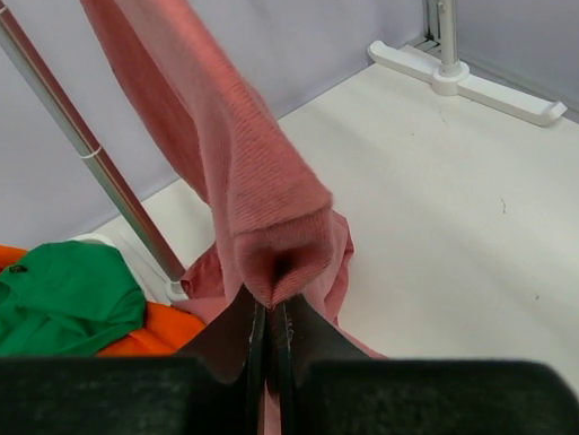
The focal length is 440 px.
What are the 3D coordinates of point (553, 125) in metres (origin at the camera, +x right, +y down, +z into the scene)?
(0.363, -0.126, 0.610)

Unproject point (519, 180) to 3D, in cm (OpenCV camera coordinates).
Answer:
(29.5, -4.8, 56.7)

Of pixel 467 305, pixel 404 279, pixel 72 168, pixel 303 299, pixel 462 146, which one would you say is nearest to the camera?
pixel 303 299

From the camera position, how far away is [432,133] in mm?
669

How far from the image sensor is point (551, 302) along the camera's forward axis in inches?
17.92

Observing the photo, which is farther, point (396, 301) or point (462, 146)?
point (462, 146)

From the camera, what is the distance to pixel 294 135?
0.765 m

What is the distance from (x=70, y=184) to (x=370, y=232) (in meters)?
0.491

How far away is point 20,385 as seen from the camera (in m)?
0.033

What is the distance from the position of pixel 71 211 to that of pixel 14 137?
0.516ft

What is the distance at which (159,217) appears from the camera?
725mm

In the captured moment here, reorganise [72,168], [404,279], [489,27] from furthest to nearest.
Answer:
[489,27] → [72,168] → [404,279]

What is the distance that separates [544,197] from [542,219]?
0.118ft

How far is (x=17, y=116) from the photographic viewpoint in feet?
2.033

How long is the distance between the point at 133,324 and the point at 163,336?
0.035 metres

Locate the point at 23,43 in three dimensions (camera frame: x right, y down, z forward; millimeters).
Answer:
(-211, -138, 344)

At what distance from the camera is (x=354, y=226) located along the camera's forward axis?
59.5 cm

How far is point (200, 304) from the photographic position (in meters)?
0.500

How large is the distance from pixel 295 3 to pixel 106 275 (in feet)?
1.704

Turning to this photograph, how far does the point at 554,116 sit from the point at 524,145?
2.08 inches

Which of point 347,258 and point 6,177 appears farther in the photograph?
point 6,177

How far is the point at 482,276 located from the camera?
1.628ft

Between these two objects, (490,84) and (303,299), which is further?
(490,84)
